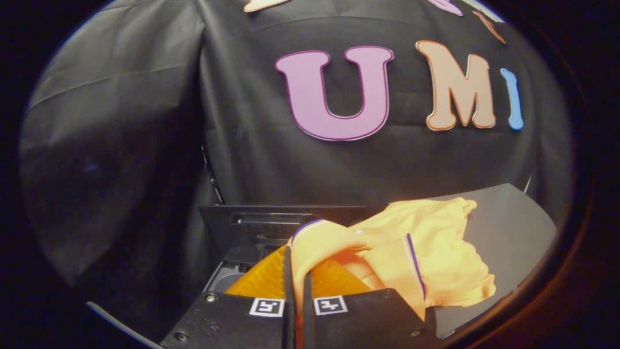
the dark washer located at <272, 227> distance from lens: 35 centimeters
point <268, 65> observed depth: 45 centimeters
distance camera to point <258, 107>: 52 centimeters
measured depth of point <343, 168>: 56 centimeters
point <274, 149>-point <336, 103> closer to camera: Point <336, 103>
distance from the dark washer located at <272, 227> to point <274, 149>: 30 centimeters
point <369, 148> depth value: 52 centimeters
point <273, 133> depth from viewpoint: 55 centimeters
